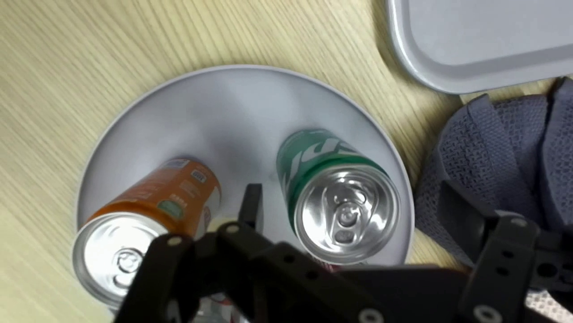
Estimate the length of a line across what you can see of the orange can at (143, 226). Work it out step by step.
Physical size ≈ 10.7 cm
Edges: (81, 282), (209, 169)
Size in pixels = √((209 − 81)² + (282 − 169)²) = 171 px
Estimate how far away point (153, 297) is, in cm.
8.2
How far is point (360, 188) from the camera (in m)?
0.158
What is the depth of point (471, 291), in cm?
7.5
